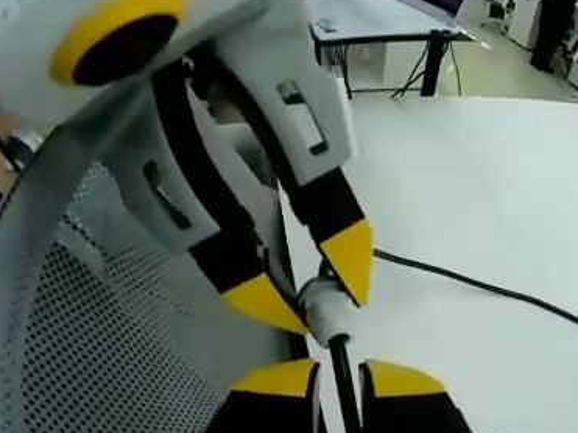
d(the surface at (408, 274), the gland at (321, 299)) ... 9 inches
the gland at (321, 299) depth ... 5 inches
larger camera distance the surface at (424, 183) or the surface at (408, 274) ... The surface at (424, 183)
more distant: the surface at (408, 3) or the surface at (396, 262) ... The surface at (408, 3)
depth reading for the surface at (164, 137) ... 4 inches
